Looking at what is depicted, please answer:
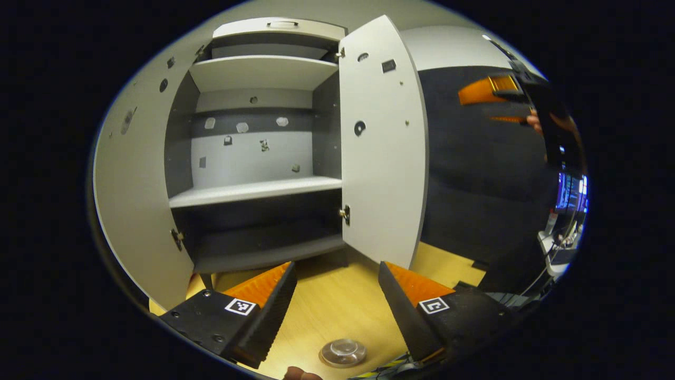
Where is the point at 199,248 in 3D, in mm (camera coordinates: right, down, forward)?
(-415, 193, 357)

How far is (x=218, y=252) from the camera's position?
35.5 centimetres

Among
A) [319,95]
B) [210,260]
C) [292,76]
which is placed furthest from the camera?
[319,95]

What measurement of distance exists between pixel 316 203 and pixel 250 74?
0.611 metres

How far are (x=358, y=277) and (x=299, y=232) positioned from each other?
0.784ft

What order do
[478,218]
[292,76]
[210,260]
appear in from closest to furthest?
[210,260] < [292,76] < [478,218]

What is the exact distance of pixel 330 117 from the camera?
0.503 m

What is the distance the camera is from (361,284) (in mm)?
401

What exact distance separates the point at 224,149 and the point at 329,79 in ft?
1.594

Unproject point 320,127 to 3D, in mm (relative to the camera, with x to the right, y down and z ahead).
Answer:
(-59, -270, 579)

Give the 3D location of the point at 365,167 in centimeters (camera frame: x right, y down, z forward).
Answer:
(6.3, -6.1, 35.6)

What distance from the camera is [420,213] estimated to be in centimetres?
24.2

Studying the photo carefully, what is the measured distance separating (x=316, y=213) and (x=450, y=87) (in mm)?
1204

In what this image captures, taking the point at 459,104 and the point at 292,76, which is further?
the point at 459,104

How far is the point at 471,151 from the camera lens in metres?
0.807

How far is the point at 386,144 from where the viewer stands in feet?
0.975

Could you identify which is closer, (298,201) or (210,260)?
(210,260)

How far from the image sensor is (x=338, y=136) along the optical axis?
46.8 centimetres

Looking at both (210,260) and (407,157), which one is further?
(210,260)

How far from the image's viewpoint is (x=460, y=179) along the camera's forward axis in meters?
0.848

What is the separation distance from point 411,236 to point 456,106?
41.86 inches

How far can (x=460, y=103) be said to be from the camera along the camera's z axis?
2.382ft

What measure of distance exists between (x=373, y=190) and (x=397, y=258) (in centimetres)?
16.2
